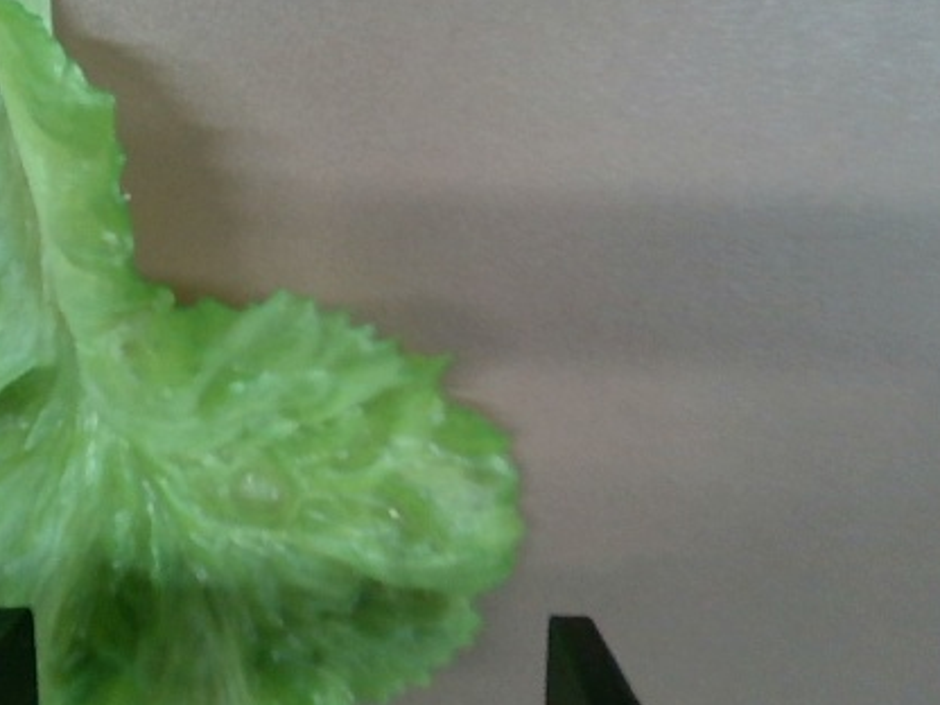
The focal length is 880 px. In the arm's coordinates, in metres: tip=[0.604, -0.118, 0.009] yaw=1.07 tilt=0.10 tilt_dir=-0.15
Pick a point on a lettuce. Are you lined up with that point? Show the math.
Lettuce: at (242, 509)
Spot straight below the gripper: (298, 624)
Error right in the picture ≈ -0.009 m
Error up in the picture ≈ 0.025 m
Picture right, in the arm's axes = (cos(yaw), sin(yaw)) = (cos(1.07), sin(1.07)) = (0.480, 0.877)
Picture up, in the arm's axes = (-sin(yaw), cos(yaw)) = (-0.877, 0.480)
Move = error right · picture right + error up · picture up = -0.009 · (0.480, 0.877) + 0.025 · (-0.877, 0.480) = (-0.026, 0.004) m
New position = tip + move = (0.604, -0.118) + (-0.026, 0.004) = (0.578, -0.114) m
Distance to move = √((-0.026)² + 0.004²) = 0.026 m
Lined up (within 0.02 m)? 0.026 ≥ 0.02, so no
